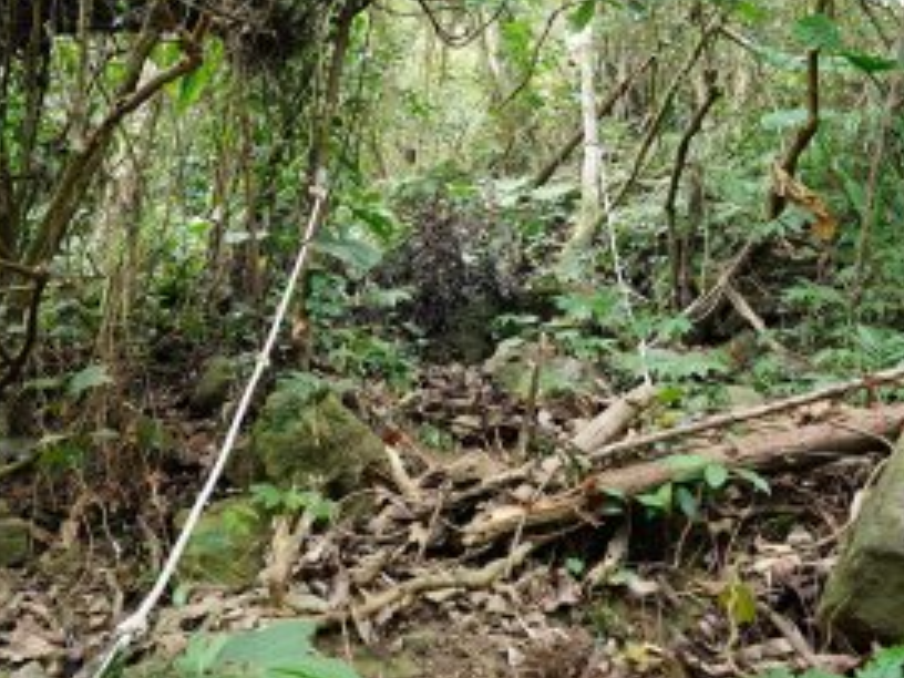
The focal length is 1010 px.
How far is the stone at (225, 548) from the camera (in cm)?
292.8
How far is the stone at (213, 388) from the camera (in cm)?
372.3
